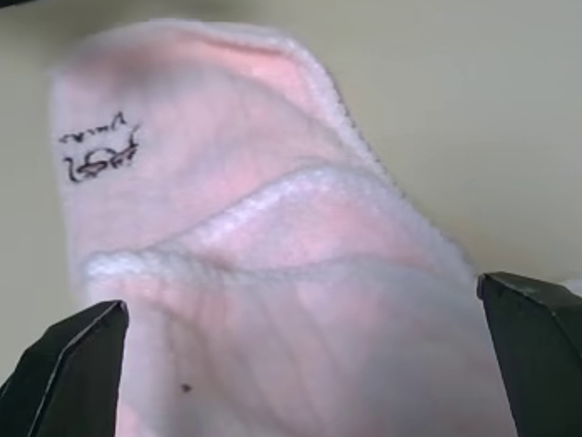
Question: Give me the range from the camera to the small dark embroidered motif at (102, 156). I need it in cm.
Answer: About 27.0cm

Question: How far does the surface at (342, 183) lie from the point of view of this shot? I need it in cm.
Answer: About 23.3cm

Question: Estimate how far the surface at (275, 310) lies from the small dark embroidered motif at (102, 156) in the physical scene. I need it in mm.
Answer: About 111mm

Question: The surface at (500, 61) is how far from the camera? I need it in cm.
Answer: About 29.1cm

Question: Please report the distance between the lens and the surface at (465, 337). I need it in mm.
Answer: About 196mm

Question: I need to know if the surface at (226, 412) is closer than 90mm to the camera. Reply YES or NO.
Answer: NO

